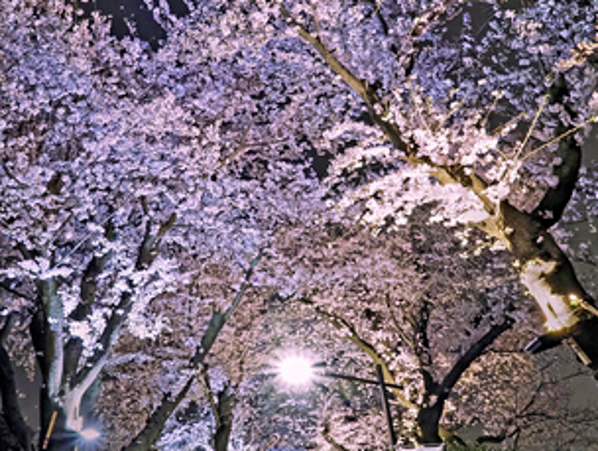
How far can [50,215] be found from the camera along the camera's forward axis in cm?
1154

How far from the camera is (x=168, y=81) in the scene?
45.5ft

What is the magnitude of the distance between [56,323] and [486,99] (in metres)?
9.78

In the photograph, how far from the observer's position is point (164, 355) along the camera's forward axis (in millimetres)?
18943

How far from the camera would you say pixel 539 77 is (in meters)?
12.4

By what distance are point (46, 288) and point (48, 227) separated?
4.17 feet

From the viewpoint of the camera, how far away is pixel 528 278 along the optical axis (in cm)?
756

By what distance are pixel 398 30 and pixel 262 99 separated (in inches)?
167

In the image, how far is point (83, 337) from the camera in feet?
36.5

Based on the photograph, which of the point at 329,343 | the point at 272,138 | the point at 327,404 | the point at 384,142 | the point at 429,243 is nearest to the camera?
the point at 384,142

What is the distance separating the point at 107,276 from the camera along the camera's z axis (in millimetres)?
12171

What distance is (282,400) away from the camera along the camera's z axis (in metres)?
28.6

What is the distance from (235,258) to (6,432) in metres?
6.79

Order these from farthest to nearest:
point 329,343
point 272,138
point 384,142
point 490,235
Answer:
point 329,343 → point 272,138 → point 384,142 → point 490,235

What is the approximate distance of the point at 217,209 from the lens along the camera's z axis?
1408 centimetres

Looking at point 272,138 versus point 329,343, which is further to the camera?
point 329,343

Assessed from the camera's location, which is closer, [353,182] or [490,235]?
[490,235]

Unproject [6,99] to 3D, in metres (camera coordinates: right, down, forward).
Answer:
(-5.96, -2.57, 11.78)

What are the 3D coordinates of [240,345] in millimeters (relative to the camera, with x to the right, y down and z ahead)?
(-1961, 3798, 20266)

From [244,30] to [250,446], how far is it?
2170cm

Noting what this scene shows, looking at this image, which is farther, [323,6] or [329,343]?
[329,343]

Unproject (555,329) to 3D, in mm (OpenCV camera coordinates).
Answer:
(2857, 1127, 7275)

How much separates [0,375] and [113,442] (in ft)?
48.2
